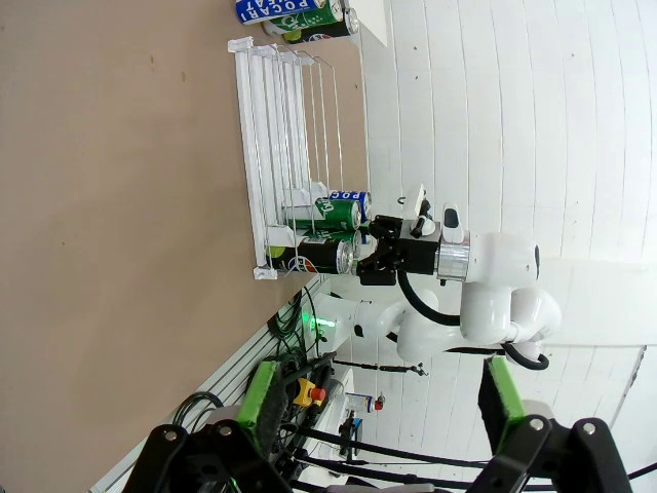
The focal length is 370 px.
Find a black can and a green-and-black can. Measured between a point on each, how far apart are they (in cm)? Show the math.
Black can: pixel (324, 256), depth ~ 56.2 cm
Green-and-black can: pixel (332, 215), depth ~ 62.3 cm
Difference across the image ~ 6.9 cm
Depth difference = 62.3 - 56.2 = 6.1 cm
Total distance = sqrt(difference across the image**2 + depth difference**2) = sqrt(6.9**2 + 6.1**2) = 9.2 cm
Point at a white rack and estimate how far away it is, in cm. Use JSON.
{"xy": [274, 72], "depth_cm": 59.5}
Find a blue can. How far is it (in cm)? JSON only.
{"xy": [363, 197], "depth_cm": 67.3}
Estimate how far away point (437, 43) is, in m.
1.759
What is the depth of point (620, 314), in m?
1.729
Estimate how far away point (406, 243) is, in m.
0.581
